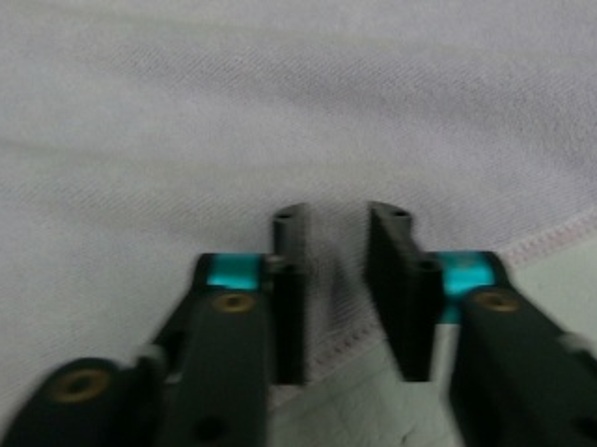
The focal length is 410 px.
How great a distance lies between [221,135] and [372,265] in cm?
5.8

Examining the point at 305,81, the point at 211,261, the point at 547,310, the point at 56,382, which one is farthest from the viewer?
the point at 305,81

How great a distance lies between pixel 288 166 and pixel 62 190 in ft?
0.194

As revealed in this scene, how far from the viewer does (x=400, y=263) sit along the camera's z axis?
7.7cm

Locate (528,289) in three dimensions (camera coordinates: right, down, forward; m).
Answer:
(0.061, 0.018, 0.108)

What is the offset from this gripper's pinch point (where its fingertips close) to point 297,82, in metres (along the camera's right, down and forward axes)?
(-0.008, -0.051, 0.015)

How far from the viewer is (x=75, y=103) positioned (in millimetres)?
132

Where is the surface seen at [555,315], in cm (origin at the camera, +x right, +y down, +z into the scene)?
(6.7, 2.4, 10.6)

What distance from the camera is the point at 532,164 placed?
0.402 feet

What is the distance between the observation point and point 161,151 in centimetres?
11.7

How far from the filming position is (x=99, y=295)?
9.7 centimetres

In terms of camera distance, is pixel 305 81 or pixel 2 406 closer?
pixel 2 406

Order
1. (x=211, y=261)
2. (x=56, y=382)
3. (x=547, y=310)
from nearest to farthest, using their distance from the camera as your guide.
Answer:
(x=56, y=382) < (x=211, y=261) < (x=547, y=310)

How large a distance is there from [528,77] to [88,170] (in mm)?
135

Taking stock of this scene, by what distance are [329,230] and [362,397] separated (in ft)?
0.140

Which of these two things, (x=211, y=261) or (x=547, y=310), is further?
(x=547, y=310)

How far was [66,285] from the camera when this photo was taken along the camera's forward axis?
9.8 centimetres

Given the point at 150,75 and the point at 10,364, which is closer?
the point at 10,364

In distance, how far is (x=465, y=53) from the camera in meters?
0.133

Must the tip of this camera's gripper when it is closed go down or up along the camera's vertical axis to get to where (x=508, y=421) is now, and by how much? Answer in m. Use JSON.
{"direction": "down", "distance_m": 0.019}

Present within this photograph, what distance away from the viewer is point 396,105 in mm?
120

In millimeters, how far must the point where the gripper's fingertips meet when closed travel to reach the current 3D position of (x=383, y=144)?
32

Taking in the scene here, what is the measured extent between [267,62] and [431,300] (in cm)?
9.5

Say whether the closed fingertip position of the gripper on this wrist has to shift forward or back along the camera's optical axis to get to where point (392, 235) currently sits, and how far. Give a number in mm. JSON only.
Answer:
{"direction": "back", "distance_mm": 29}

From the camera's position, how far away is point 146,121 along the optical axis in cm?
12.1

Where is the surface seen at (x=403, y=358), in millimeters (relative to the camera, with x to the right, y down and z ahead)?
(20, 26, 77)
